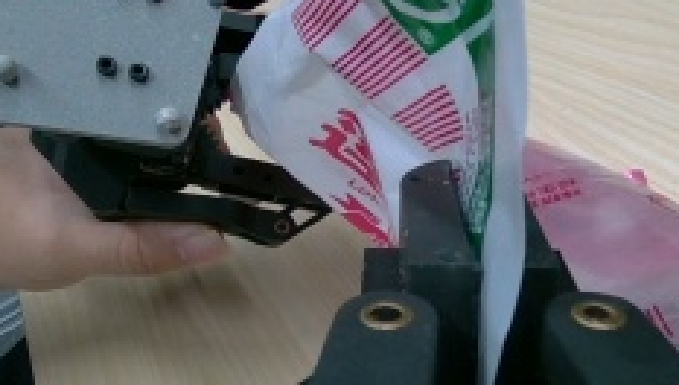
**Question:** I want the depth gap: how far behind the point at (10, 153) is the point at (322, 310)? (in inches)
**Answer:** 2.2

**Question:** Of the point at (266, 214) and the point at (106, 322), is the latter farther from the camera?
**Answer:** Yes.

**Question:** Check: the point at (217, 284) nearer than 5 in to camera?
**Answer:** No.

**Question:** What distance separates the point at (546, 357) from the camera? (in inches)
**Answer:** 2.8

**Question:** So is the point at (33, 261) further from the camera than 4 in, would you say?
**Answer:** Yes.

**Question:** how far between the point at (10, 153) and the point at (322, 310)
(in inches)
**Answer:** 5.2

